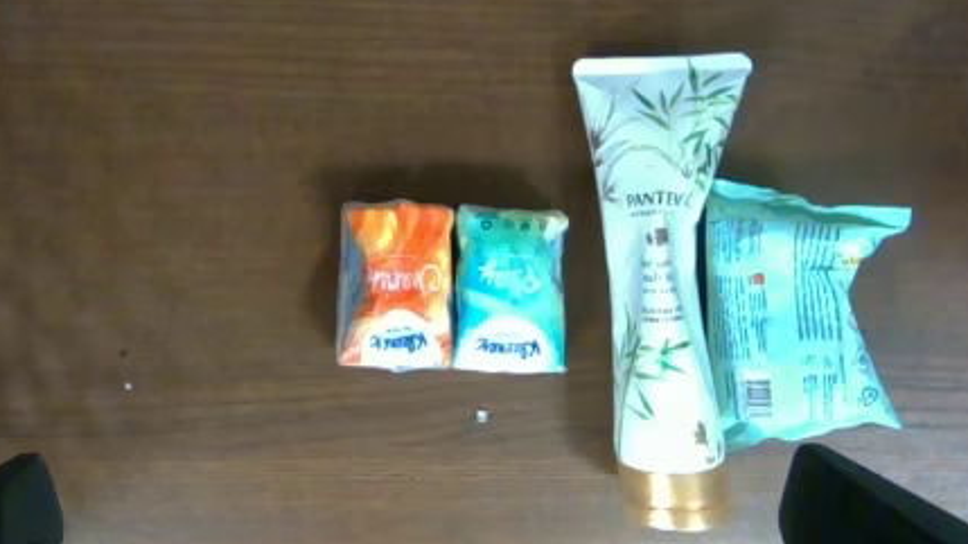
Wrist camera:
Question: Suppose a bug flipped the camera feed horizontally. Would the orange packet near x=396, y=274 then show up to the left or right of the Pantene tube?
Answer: right

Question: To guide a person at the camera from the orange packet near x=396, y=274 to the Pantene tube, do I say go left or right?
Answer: right

